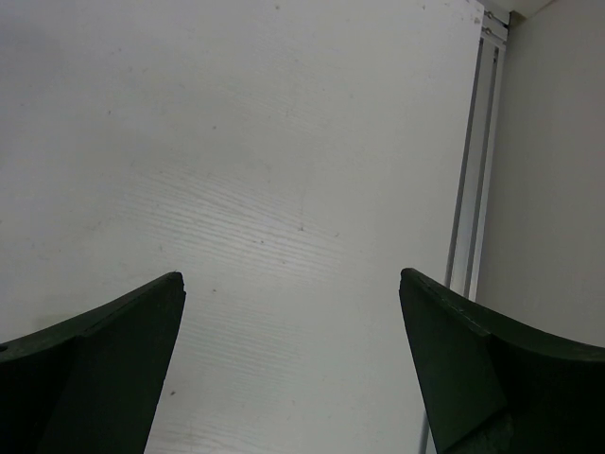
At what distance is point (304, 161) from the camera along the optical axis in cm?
37.1

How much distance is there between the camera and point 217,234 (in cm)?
32.8

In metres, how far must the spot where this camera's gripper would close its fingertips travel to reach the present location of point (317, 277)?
0.211

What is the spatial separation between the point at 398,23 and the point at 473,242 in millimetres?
282

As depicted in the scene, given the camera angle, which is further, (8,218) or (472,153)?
(472,153)

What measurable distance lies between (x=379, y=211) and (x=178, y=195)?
0.202 meters

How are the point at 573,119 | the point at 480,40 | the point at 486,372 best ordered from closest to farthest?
the point at 486,372
the point at 573,119
the point at 480,40

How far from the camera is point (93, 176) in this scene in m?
0.298

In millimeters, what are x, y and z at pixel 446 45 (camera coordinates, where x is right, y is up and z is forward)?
(181, 234, 472)

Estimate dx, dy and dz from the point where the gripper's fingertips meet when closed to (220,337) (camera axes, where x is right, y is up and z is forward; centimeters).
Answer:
(-6.6, -7.2, 16.7)

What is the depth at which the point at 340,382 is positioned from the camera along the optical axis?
351 millimetres

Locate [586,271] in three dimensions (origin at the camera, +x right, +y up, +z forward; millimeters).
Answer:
(277, -41, 362)

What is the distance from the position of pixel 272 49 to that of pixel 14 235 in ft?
0.920

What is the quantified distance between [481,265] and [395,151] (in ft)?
0.603

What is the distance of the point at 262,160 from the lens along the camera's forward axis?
354 millimetres

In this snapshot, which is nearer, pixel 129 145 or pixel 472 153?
pixel 129 145

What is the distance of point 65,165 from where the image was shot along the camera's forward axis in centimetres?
29.2

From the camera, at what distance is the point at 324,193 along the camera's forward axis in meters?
0.374

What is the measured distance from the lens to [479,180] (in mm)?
479

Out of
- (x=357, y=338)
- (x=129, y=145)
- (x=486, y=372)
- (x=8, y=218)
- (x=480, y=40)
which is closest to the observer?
(x=486, y=372)

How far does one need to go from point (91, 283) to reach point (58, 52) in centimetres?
19.0

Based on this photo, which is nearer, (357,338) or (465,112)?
(357,338)

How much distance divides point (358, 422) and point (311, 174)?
0.242 m

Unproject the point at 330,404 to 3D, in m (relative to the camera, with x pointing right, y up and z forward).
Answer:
(0.024, -0.162, 0.344)

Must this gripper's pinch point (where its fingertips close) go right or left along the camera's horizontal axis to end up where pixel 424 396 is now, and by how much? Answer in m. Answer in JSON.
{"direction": "right", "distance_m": 0.044}

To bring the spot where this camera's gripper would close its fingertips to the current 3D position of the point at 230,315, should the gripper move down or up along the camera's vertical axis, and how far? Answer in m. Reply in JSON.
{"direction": "down", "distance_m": 0.055}

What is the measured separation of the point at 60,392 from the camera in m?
0.074
